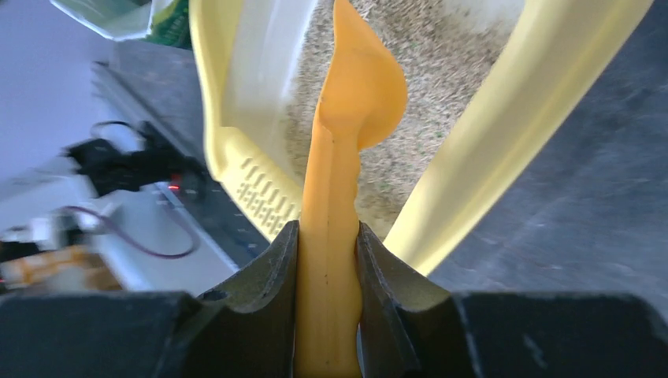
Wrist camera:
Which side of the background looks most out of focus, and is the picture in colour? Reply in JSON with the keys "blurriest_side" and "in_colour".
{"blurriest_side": "left", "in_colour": true}
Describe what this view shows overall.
A black gripper holds an orange scoop-like tool over a pale yellow tray with grainy grey material in it. The tray sits on a dark grey floor. Blurry cables and dark equipment are off to the left, and part of a white and green container shows at the top left.
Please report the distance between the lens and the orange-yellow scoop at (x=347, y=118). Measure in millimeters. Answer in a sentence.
The camera is 163 mm from the orange-yellow scoop at (x=347, y=118).
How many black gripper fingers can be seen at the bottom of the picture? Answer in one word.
Two
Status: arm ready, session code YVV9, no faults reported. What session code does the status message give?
The code is YVV9.
